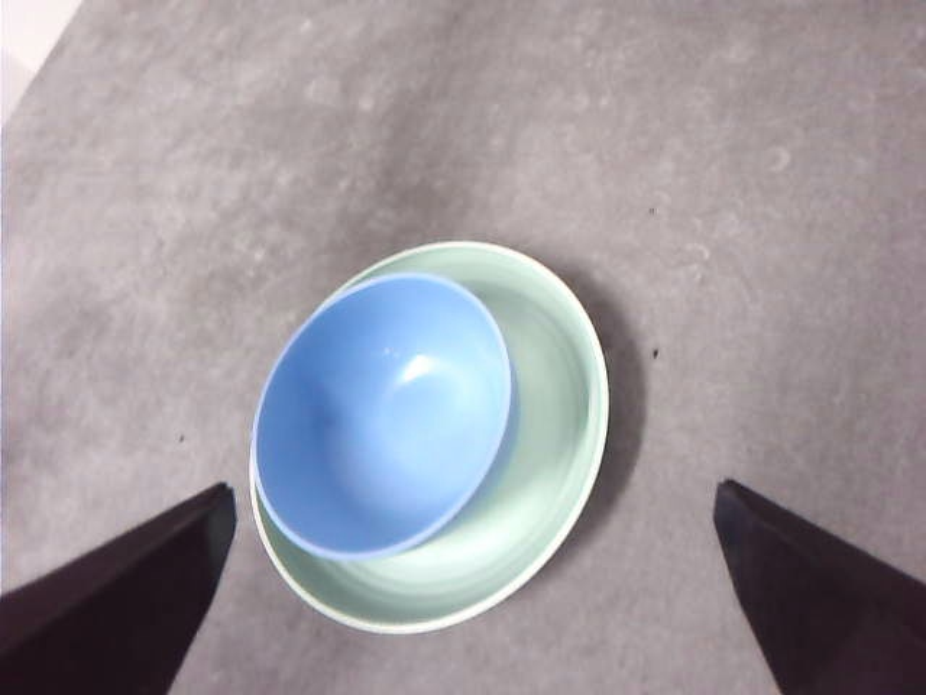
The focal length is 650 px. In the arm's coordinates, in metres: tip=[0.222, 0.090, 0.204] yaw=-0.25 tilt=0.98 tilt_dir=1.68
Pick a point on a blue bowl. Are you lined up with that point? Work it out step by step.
Blue bowl: pixel (381, 420)
Spot straight below the gripper: (679, 623)
Offset right in the image ≈ -0.141 m
Offset up in the image ≈ 0.106 m
Image right, in the arm's axes = (cos(yaw), sin(yaw)) = (cos(-0.25), sin(-0.25)) = (0.969, -0.247)
Image up, in the arm's axes = (-sin(yaw), cos(yaw)) = (0.247, 0.969)
Move = offset right · image right + offset up · image up = -0.141 · (0.969, -0.247) + 0.106 · (0.247, 0.969) = (-0.110, 0.138) m
Goal = tip + move = (0.222, 0.090) + (-0.110, 0.138) = (0.112, 0.228) m
Length of the move = √((-0.110)² + 0.138²) = 0.176 m
Lined up (within 0.02 m)? 0.176 ≥ 0.02, so no
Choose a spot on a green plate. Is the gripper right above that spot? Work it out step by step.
Green plate: pixel (442, 582)
Spot straight below the gripper: (679, 623)
Offset right in the image ≈ -0.107 m
Offset up in the image ≈ 0.021 m
Image right, in the arm's axes = (cos(yaw), sin(yaw)) = (cos(-0.25), sin(-0.25)) = (0.969, -0.247)
Image up, in the arm's axes = (-sin(yaw), cos(yaw)) = (0.247, 0.969)
Move = offset right · image right + offset up · image up = -0.107 · (0.969, -0.247) + 0.021 · (0.247, 0.969) = (-0.098, 0.047) m
Goal = tip + move = (0.222, 0.090) + (-0.098, 0.047) = (0.124, 0.137) m
Length of the move = √((-0.098)² + 0.047²) = 0.109 m
Lined up (within 0.02 m)? 0.109 ≥ 0.02, so no
